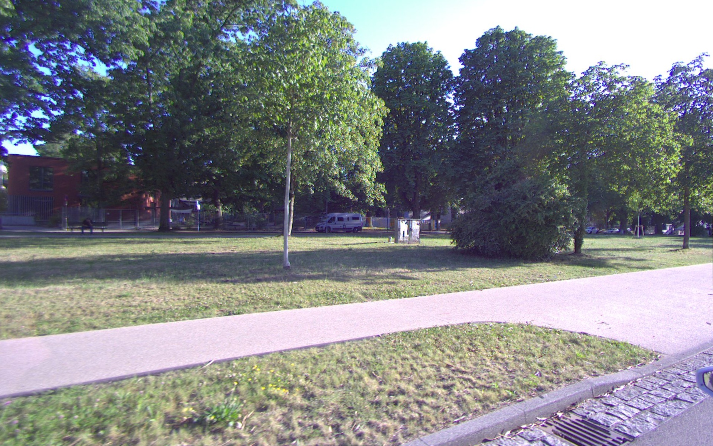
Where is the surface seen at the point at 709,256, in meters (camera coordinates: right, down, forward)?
(15.29, 1.28, 15.94)

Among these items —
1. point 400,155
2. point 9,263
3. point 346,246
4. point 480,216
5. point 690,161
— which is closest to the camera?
point 9,263

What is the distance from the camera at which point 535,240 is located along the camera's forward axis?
12.1 meters

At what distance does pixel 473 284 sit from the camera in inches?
323

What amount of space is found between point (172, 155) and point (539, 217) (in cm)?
2591

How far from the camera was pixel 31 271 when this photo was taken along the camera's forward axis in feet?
24.4

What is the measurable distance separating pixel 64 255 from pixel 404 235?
46.3 ft

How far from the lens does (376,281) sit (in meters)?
7.65

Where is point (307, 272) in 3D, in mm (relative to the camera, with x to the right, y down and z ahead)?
(-1081, 953, 7671)

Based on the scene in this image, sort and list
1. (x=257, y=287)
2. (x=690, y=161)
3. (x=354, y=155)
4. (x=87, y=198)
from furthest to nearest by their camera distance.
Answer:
(x=87, y=198) > (x=690, y=161) > (x=354, y=155) > (x=257, y=287)

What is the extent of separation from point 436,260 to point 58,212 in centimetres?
4774

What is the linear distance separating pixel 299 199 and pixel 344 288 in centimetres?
4606

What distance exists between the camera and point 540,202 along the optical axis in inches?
463

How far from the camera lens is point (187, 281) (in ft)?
21.6

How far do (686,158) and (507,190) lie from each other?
1202 cm

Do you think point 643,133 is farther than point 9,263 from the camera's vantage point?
Yes

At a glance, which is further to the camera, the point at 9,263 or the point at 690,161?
the point at 690,161

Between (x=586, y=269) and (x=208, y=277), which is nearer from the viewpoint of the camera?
(x=208, y=277)

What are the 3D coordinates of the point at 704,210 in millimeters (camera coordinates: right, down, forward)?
(52330, -2267, 55479)

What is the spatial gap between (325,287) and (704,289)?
8.74m

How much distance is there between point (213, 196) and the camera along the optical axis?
1756 inches

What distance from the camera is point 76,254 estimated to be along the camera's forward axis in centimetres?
1062

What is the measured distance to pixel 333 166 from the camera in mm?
16399
